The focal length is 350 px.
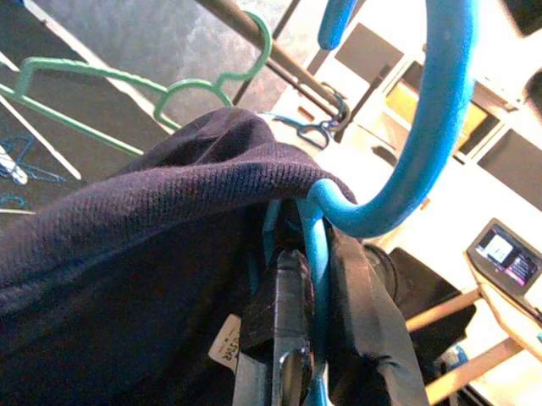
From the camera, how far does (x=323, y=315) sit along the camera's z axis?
0.072 metres

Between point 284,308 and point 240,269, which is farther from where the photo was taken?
point 240,269

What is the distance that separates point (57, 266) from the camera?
0.276ft

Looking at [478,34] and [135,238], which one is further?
[135,238]

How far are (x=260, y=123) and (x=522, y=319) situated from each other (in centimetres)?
109.1

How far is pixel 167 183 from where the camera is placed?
3.18 inches

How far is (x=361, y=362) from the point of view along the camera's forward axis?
0.192 ft

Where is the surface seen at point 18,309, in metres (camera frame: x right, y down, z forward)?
(-0.064, 0.027, 0.086)

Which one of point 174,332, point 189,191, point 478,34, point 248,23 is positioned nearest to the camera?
point 478,34

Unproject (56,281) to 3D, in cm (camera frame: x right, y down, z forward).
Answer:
(-5.5, 2.0, 8.7)

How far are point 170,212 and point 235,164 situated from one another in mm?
19

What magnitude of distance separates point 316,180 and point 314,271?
0.069 ft

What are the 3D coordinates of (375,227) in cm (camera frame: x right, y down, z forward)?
(1.8, 0.4, 6.1)

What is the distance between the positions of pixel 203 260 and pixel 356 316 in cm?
6.7

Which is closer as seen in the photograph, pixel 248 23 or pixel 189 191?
pixel 189 191

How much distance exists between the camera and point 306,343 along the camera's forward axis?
0.207 ft

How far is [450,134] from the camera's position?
0.057 m

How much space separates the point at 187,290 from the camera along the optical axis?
11.6 cm

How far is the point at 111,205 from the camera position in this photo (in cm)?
8.1

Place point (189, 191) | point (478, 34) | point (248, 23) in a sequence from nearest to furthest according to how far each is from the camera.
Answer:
point (478, 34) < point (189, 191) < point (248, 23)

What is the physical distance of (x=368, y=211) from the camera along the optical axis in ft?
0.203
